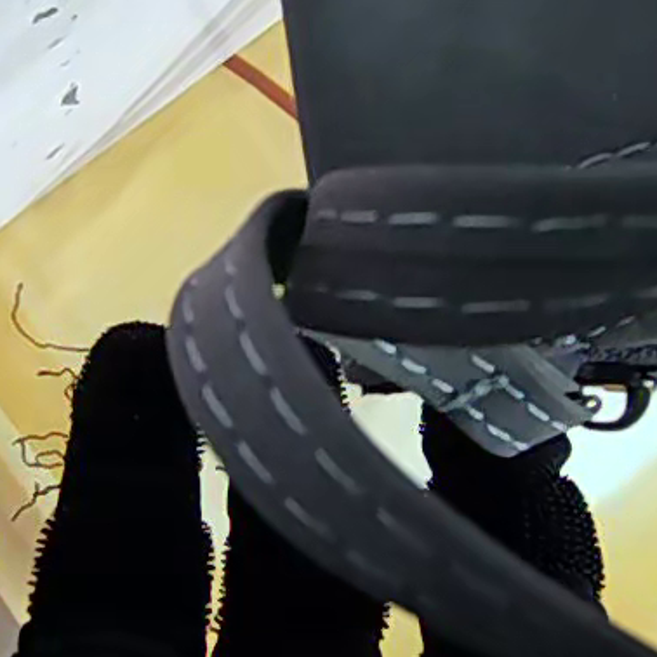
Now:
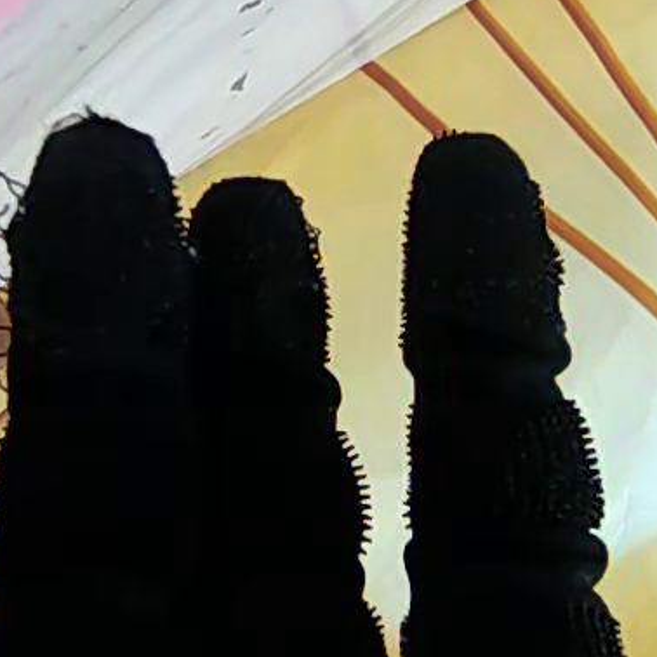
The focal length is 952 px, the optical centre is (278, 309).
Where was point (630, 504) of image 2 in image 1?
hidden
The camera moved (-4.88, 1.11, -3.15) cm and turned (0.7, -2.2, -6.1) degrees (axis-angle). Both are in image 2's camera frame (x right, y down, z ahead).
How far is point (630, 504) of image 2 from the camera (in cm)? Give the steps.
Same point in image 1: hidden, so can't triangulate
Depth by eye: about 54.9 cm
